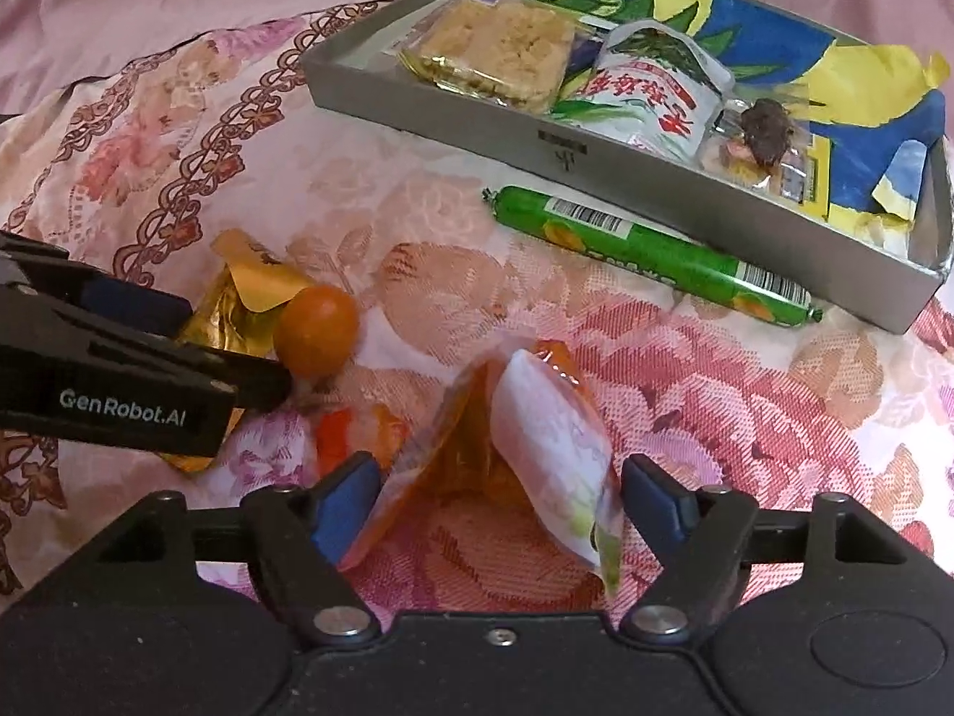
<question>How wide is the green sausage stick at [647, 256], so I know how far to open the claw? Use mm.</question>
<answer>approximately 18 mm</answer>
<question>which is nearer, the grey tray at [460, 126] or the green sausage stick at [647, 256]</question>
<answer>the green sausage stick</answer>
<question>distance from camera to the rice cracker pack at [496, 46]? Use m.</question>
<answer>approximately 0.254 m</answer>
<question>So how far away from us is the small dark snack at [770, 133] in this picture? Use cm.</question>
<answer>approximately 22.3 cm</answer>
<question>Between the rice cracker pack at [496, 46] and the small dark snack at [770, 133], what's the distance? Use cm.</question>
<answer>approximately 14.6 cm</answer>
